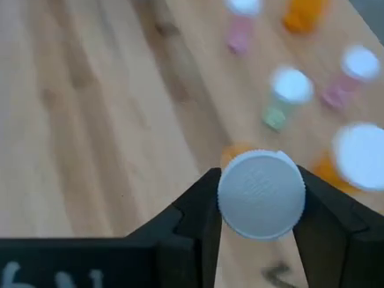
The separation between the fingertips and the orange bottle seen at (261, 194) measures 2.5 centimetres.
